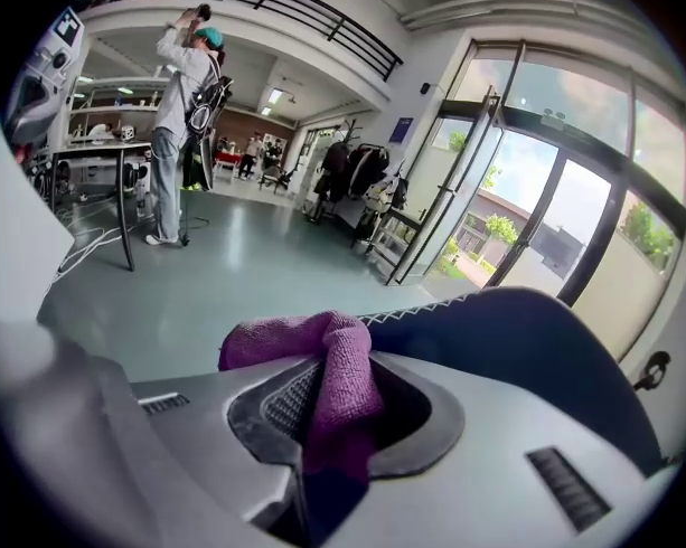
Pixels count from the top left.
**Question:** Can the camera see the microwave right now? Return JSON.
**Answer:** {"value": false}

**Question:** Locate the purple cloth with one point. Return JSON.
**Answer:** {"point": [349, 378]}

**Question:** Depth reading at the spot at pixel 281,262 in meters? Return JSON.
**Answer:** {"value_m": 1.52}

